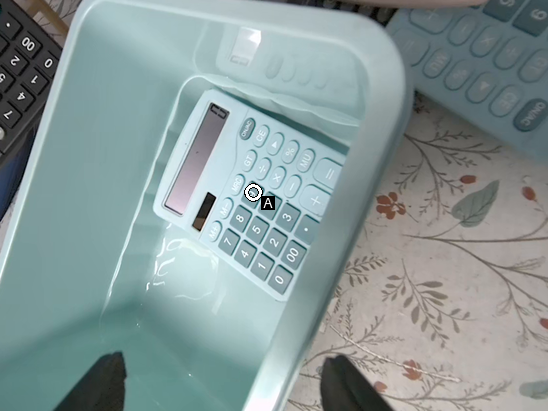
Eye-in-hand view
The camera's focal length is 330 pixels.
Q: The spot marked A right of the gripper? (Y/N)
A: Y.
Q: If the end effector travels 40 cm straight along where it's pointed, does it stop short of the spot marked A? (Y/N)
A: N.
